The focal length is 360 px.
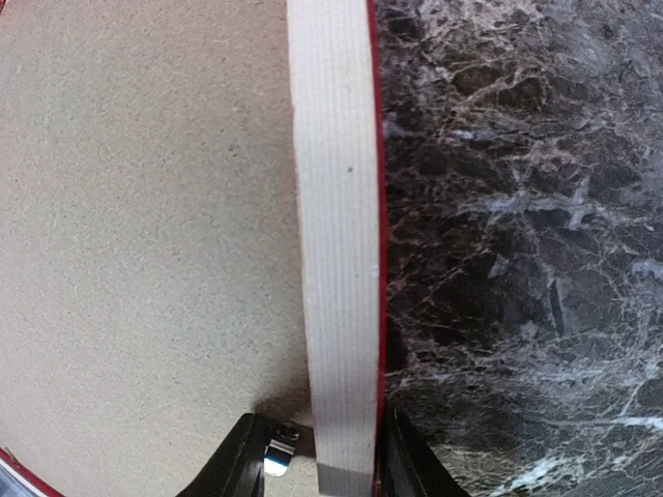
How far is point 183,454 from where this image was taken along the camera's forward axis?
12.0 centimetres

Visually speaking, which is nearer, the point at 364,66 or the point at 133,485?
the point at 364,66

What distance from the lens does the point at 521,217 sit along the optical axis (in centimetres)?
7.5

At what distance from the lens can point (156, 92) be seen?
0.087m

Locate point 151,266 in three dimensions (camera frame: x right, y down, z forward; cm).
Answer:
(-5.2, 0.5, 10.0)

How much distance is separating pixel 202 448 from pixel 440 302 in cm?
10.3

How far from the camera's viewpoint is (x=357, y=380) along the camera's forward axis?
3.19 inches

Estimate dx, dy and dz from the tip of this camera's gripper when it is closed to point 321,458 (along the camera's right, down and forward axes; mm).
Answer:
(0, 7, -5)

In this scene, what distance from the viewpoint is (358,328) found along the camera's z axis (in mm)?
78

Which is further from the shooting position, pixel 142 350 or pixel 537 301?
pixel 142 350

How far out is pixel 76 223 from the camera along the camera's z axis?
0.339 ft

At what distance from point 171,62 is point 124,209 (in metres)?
0.046

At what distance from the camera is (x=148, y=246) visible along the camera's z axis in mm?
99

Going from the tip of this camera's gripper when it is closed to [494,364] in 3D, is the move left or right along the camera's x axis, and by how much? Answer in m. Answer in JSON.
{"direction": "right", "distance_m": 0.047}

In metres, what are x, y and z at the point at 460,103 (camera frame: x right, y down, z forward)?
(0.032, -0.034, 0.073)

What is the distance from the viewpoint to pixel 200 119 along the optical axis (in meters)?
0.087

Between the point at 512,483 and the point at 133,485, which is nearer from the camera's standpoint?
the point at 512,483

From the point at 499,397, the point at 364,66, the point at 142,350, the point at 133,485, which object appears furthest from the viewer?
the point at 133,485

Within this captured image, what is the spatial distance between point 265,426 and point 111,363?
0.213ft

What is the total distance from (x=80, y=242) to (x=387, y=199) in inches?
4.07

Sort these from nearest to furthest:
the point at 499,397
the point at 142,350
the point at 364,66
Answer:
1. the point at 364,66
2. the point at 499,397
3. the point at 142,350

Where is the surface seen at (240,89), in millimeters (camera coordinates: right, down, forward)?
(-21, -41, 83)

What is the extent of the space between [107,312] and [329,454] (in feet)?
0.290

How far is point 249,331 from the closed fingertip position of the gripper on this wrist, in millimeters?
36

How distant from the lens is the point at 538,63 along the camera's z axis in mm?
65

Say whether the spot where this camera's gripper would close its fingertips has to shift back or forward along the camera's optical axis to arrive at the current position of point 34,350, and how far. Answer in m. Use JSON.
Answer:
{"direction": "forward", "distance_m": 0.035}
